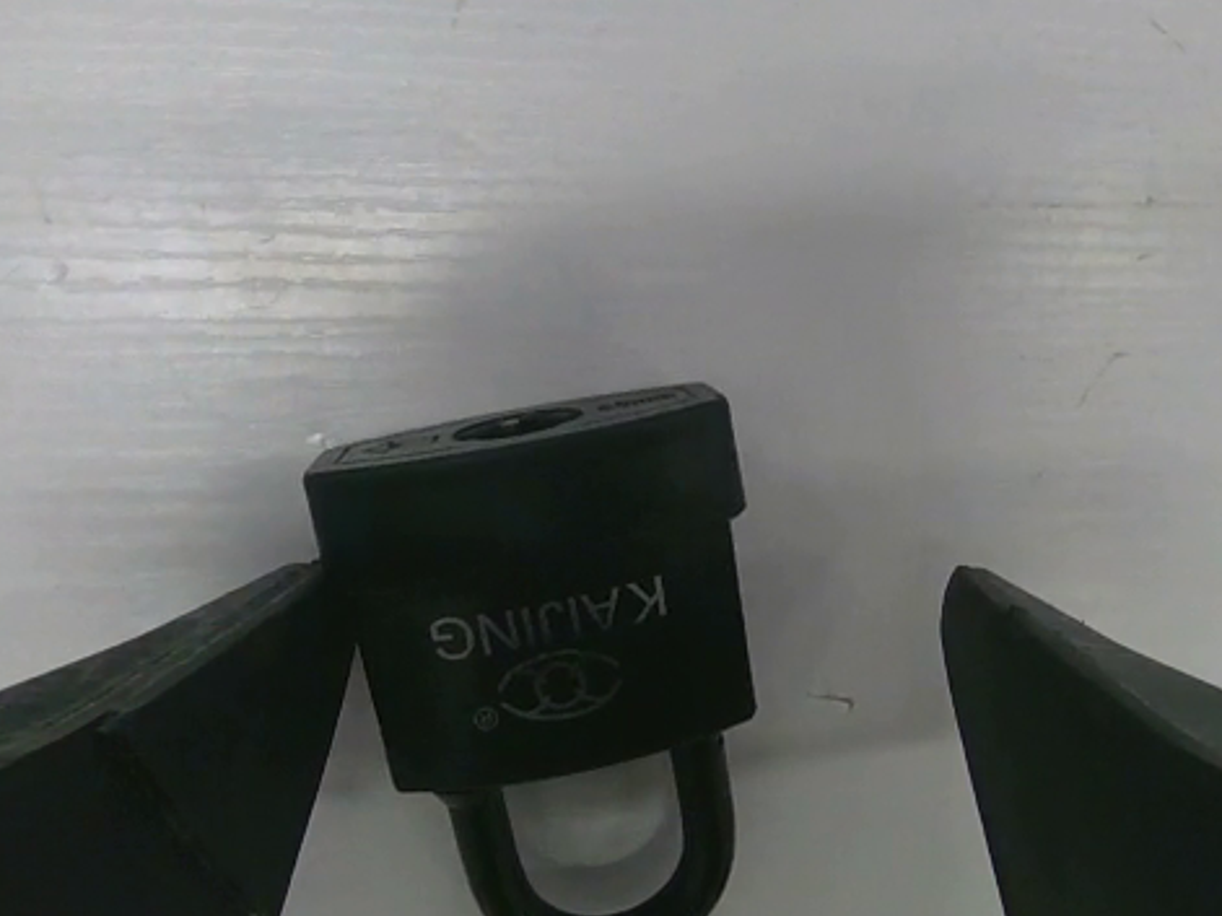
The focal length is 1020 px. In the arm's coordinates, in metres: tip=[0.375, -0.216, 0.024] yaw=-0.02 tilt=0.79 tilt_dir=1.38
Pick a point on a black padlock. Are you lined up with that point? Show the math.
Black padlock: at (527, 561)
Where the gripper would land if lowered straight down: (644, 579)
Offset right in the image ≈ -0.017 m
Offset up in the image ≈ 0.006 m
Image right, in the arm's axes = (cos(yaw), sin(yaw)) = (cos(-0.02), sin(-0.02)) = (1.000, -0.020)
Image up, in the arm's axes = (-sin(yaw), cos(yaw)) = (0.020, 1.000)
Move = offset right · image right + offset up · image up = -0.017 · (1.000, -0.020) + 0.006 · (0.020, 1.000) = (-0.017, 0.006) m
Target = tip + move = (0.375, -0.216) + (-0.017, 0.006) = (0.358, -0.210) m
Distance to move = √((-0.017)² + 0.006²) = 0.018 m
Lined up (within 0.02 m)? 0.018 < 0.02, so yes
